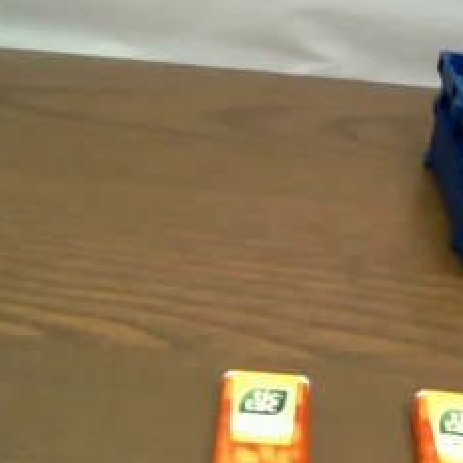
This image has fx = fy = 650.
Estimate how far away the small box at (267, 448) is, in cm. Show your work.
Physical size ~ 3.7 cm
Opposite edges: (217, 445), (307, 452)
Size in pixels = sqrt((307 - 217)**2 + (452 - 445)**2) = 90 px
Depth = focal length * physical size / size in pixels = 650 * 3.7 / 90 = 26.7 cm
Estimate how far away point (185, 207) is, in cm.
42.1
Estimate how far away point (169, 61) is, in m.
0.604
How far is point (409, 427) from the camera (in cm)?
29.3
